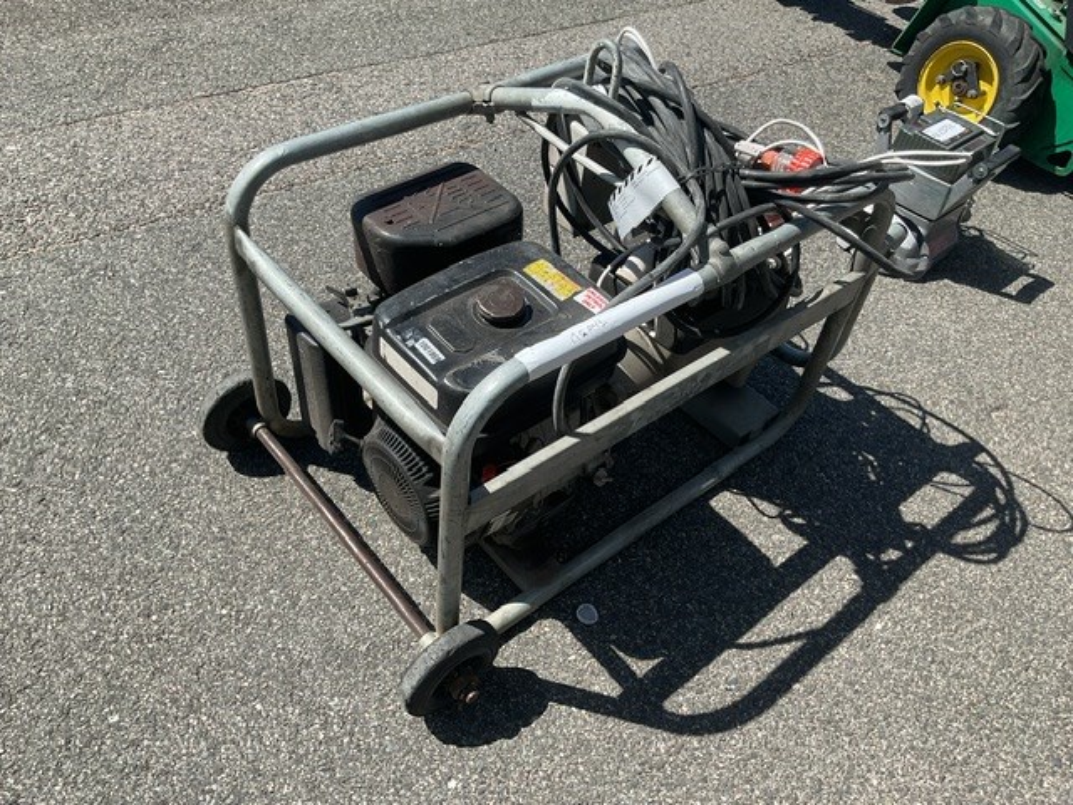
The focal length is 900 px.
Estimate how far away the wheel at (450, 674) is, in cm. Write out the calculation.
Endpoints: (403, 706), (499, 635)
Actual size ≈ 17.4 cm
Size in pixels = √((499 − 403)² + (706 − 635)²) = 119 px
Distance = focal length × actual size / size in pixels = 900 × 17.4 / 119 = 131.6 cm
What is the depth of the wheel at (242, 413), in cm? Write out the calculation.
Endpoints: (207, 445), (279, 380)
Actual size ≈ 17.4 cm
Size in pixels = √((279 − 207)² + (445 − 380)²) = 97 px
Distance = focal length × actual size / size in pixels = 900 × 17.4 / 97 = 161.4 cm
